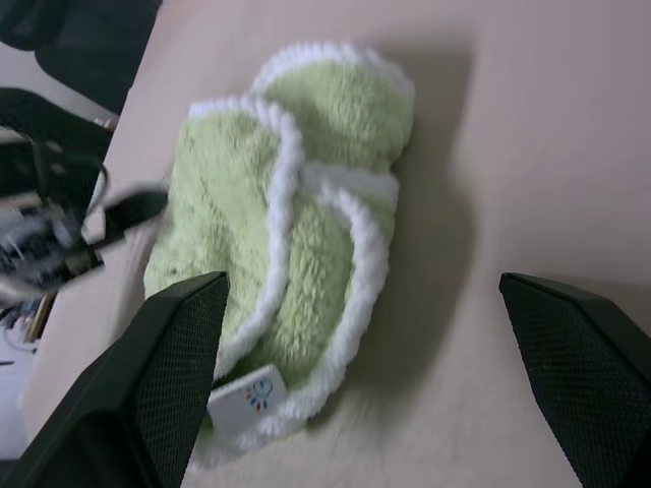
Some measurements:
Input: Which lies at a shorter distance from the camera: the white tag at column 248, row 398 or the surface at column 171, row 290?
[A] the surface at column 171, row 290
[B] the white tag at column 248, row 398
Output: A
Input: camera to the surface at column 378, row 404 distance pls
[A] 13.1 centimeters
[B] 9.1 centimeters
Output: A
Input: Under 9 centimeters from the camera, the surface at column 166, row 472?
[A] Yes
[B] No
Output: A
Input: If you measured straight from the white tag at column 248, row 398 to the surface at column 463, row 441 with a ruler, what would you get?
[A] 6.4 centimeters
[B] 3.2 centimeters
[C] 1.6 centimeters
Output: A
